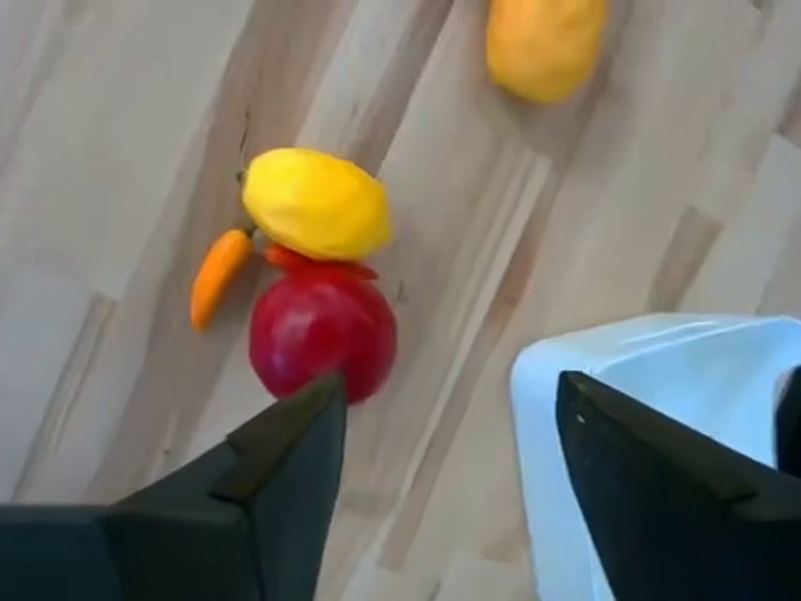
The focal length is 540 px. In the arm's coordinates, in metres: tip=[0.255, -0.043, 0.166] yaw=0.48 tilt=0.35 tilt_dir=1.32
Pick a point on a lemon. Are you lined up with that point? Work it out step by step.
Lemon: at (314, 201)
Spot straight below the gripper: (362, 323)
Gap right in the image ≈ -0.019 m
Gap up in the image ≈ 0.053 m
Image right, in the arm's axes = (cos(yaw), sin(yaw)) = (cos(0.48), sin(0.48)) = (0.887, 0.462)
Image up, in the arm's axes = (-sin(yaw), cos(yaw)) = (-0.462, 0.887)
Move = gap right × image right + gap up × image up = -0.019 × (0.887, 0.462) + 0.053 × (-0.462, 0.887) = (-0.041, 0.038) m
Goal = tip + move = (0.255, -0.043) + (-0.041, 0.038) = (0.214, -0.005) m
Length of the move = √((-0.041)² + 0.038²) = 0.056 m
Lined up (within 0.02 m)? 0.056 ≥ 0.02, so no
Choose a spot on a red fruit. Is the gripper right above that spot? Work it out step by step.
Red fruit: at (324, 331)
Spot straight below the gripper: (362, 323)
Gap right in the image ≈ -0.016 m
Gap up in the image ≈ -0.003 m
Image right, in the arm's axes = (cos(yaw), sin(yaw)) = (cos(0.48), sin(0.48)) = (0.887, 0.462)
Image up, in the arm's axes = (-sin(yaw), cos(yaw)) = (-0.462, 0.887)
Move = gap right × image right + gap up × image up = -0.016 × (0.887, 0.462) + (-0.003) × (-0.462, 0.887) = (-0.013, -0.010) m
Goal = tip + move = (0.255, -0.043) + (-0.013, -0.010) = (0.242, -0.053) m
Length of the move = √((-0.013)² + (-0.010)²) = 0.016 m
Lined up (within 0.02 m)? 0.016 < 0.02, so yes
